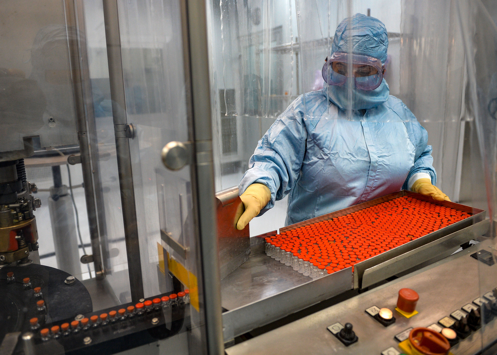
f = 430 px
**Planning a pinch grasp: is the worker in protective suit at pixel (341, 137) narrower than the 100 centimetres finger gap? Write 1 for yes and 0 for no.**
1

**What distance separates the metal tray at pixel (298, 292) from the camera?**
Roughly 83.7 centimetres.

